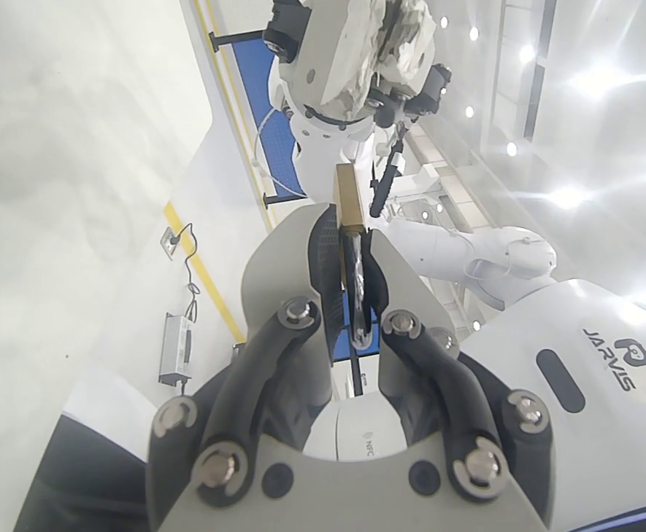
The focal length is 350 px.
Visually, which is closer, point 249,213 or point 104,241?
point 104,241

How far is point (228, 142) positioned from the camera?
3.122 m

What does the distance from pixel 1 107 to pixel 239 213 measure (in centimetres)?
296.0

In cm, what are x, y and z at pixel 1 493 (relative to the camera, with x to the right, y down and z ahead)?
(-17.8, 12.6, 20.3)

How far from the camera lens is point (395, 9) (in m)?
0.096

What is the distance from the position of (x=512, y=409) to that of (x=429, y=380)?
0.018 metres

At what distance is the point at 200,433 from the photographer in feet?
0.243

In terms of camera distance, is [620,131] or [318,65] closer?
[318,65]

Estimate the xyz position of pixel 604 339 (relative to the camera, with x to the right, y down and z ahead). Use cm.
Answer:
(30.9, 8.4, 34.9)

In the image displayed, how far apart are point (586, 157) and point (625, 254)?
130.6cm

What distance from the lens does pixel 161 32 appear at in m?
0.478

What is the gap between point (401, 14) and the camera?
0.095 m

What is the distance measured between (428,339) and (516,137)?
5855 millimetres

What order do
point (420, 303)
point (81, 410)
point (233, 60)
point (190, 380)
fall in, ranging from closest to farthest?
point (420, 303)
point (81, 410)
point (190, 380)
point (233, 60)

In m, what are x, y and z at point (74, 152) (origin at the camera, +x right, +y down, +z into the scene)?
(-0.203, -0.093, 0.296)

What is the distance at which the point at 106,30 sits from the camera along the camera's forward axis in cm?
34.9

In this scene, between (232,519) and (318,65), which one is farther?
(318,65)

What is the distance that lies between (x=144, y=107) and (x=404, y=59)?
41.6cm

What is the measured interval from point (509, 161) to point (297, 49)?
594.2cm

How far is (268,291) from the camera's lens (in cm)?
10.7

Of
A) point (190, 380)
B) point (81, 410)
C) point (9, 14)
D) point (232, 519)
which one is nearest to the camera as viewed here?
point (232, 519)

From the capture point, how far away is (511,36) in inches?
169.44

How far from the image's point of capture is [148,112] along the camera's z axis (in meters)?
0.429
